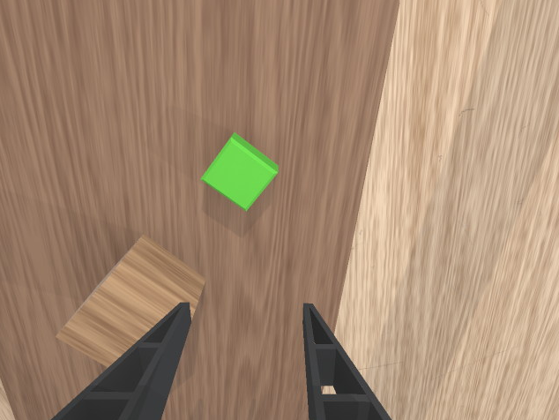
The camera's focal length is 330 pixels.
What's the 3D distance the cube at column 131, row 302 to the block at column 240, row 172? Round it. 3 inches or so.
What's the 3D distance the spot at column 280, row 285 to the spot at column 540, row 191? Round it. 6 inches or so.
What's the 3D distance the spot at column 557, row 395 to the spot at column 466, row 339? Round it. 4 inches or so.
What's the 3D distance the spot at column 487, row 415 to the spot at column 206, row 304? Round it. 9 inches or so.
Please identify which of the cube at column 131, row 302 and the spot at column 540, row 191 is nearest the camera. The closer one is the cube at column 131, row 302.
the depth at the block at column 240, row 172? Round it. Somewhere near 6 inches.
